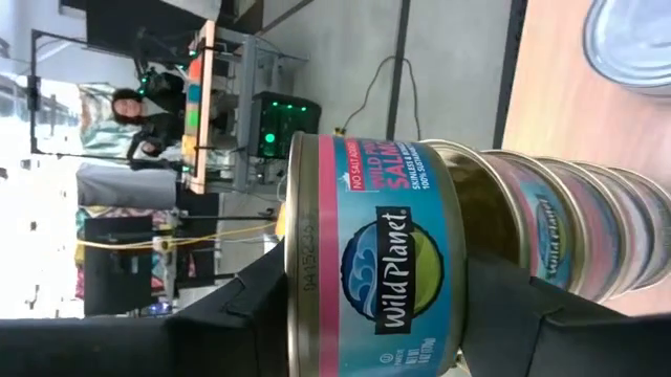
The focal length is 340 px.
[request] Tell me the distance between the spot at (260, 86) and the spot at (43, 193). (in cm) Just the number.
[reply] 279
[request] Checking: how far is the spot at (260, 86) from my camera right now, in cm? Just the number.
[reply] 319
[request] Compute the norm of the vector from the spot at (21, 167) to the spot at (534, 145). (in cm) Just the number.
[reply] 488
